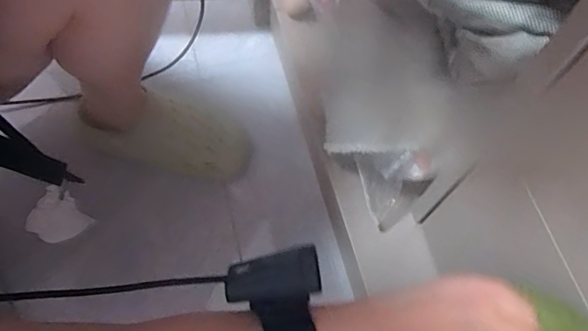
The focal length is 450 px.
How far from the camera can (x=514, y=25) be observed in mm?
342

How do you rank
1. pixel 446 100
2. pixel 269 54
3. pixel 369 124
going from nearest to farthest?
pixel 446 100 < pixel 369 124 < pixel 269 54

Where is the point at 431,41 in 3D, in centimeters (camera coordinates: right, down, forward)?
(13.3, -12.0, 43.2)

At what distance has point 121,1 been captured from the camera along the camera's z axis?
1.008 ft

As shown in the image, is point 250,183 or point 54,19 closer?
point 54,19

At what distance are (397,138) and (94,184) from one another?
42.4 cm

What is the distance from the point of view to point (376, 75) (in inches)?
18.35

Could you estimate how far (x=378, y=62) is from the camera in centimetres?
46.6

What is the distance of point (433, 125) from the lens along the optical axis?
421 millimetres

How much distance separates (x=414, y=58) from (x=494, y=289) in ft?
0.782

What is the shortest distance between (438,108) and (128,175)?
1.400 feet

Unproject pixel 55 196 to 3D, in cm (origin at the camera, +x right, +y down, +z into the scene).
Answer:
(-33.0, 4.4, 61.7)

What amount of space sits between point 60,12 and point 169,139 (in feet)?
1.043

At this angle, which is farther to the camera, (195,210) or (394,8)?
(195,210)

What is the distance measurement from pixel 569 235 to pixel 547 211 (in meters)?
0.020

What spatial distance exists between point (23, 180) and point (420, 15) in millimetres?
595

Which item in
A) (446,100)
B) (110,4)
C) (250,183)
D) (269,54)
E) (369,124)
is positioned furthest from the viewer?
(269,54)

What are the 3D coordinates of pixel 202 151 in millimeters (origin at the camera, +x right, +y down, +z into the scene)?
(-127, -20, 619)

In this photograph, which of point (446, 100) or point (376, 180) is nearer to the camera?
point (446, 100)

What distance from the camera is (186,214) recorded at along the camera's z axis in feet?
2.021

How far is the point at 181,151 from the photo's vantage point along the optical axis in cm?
62.3

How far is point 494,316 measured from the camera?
11.58 inches

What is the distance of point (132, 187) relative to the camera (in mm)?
625
